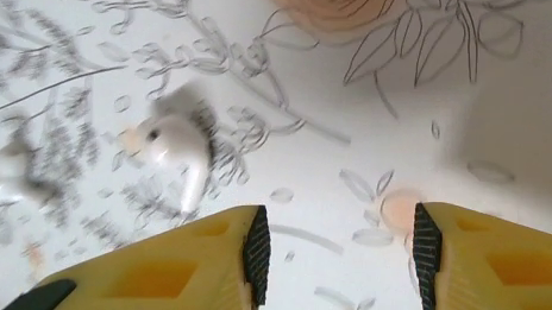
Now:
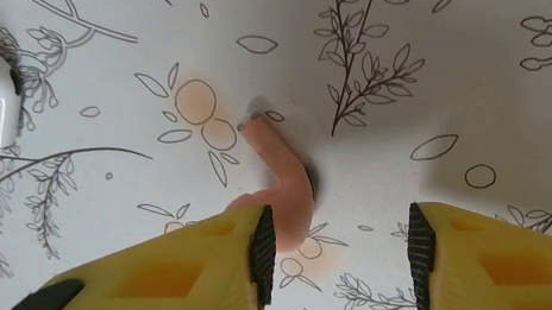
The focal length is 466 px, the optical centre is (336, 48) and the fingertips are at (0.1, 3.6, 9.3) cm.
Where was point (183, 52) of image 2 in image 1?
[401, 163]
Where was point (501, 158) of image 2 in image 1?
out of view
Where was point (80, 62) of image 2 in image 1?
[281, 148]
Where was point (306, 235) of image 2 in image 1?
out of view
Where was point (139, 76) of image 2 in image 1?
[345, 175]
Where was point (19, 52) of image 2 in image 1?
[215, 127]
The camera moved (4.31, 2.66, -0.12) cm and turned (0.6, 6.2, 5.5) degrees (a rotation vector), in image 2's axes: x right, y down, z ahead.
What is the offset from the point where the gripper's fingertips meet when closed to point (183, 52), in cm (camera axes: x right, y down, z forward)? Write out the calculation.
In image 1: (401, 163)
Lens distortion: small
With the camera's turn undone = (401, 163) rotated by (-0.6, -6.2, -5.5) degrees = (361, 163)
Shift in x = 361 − 183 = 178 px
Pixels from centre = 361 − 336 = 25 px
Depth = (focal length × move right − pixels from centre × move ahead) / shift = (466 × 4.31 − 25 × (-0.12)) / 178 = (2008.46 − (-3)) / 178 = 2011.46 / 178 = 11.3 cm
Right of the camera = (x − centre x) × depth / focal length = (183 − 336) × 11.3 / 466 = -3.7 cm
Down from the camera = (y − centre y) × depth / focal length = (52 − 48) × 11.3 / 466 = 0.1 cm
Offset = (right, down, depth) − fingertips = (-3.7, 0.1, 11.3) − (0.1, 3.6, 9.3) = (-3.8, -3.5, 2.0) cm
Between the fingers? no
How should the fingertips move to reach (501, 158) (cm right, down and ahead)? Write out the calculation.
In image 1: out of view, so can't triangulate
Estimated depth ≈ 9.5 cm
Right of the camera = (x − centre x) × depth / focal length = (501 − 336) × 9.5 / 466 = 3.4 cm
Down from the camera = (y − centre y) × depth / focal length = (158 − 48) × 9.5 / 466 = 2.2 cm
Offset = (right, down, depth) − fingertips = (3.4, 2.2, 9.5) − (0.1, 3.6, 9.3) = (3.3, -1.4, 0.2) cm
Between the fingers? maybe
